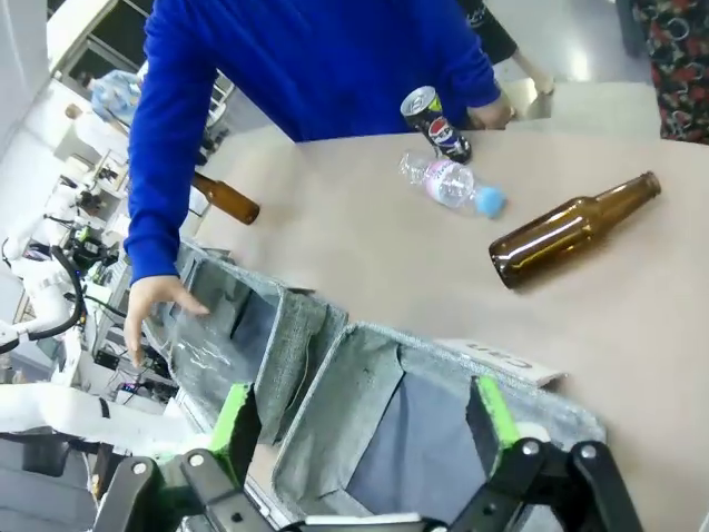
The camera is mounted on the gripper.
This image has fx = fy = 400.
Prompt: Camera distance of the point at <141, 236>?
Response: Roughly 22 in

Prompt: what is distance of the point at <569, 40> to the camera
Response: Roughly 65 in

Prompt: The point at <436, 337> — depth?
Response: Roughly 18 in

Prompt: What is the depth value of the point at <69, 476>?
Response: Roughly 115 in

